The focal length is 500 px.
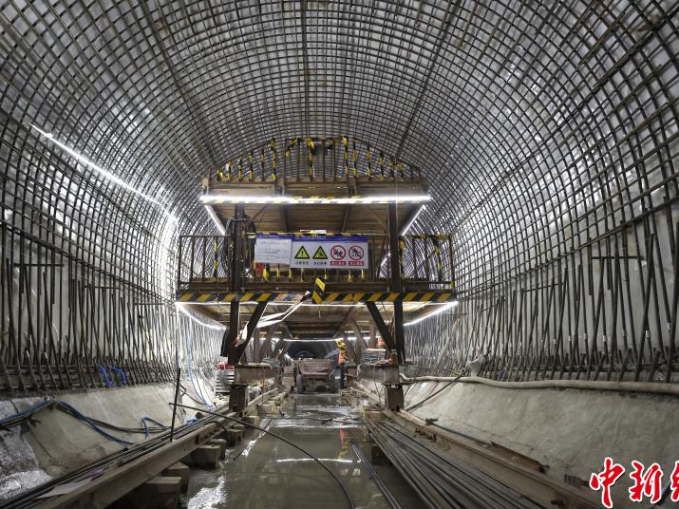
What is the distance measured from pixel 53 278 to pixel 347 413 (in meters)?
11.1

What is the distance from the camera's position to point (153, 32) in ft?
30.9

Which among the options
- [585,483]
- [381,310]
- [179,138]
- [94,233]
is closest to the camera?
[585,483]

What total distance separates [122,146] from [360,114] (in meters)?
7.83

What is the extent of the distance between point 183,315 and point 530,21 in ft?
44.8

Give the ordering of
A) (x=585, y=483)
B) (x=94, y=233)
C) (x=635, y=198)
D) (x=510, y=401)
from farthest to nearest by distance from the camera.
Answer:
(x=94, y=233) > (x=510, y=401) > (x=635, y=198) > (x=585, y=483)

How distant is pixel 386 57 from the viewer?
12.7 metres

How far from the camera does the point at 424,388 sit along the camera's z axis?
46.5 ft

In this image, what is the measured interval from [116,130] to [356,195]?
5.47 m

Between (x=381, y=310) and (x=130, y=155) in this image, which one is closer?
(x=130, y=155)

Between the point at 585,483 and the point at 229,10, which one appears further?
the point at 229,10

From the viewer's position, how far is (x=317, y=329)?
103ft

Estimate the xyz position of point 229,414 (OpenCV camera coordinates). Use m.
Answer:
(-2.62, 3.78, 11.66)

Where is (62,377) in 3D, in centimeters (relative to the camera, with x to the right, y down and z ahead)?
(-456, 202, 793)

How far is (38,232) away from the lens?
8017mm

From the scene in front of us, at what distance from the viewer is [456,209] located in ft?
50.2

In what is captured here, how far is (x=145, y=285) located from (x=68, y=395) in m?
6.20

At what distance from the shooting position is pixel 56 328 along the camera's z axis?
27.4 ft

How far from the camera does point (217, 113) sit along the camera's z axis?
44.4 feet

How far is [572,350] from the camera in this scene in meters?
8.38

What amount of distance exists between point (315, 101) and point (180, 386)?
9.33 metres

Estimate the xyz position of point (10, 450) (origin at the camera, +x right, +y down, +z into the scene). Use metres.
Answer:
(-3.63, 2.16, 5.31)
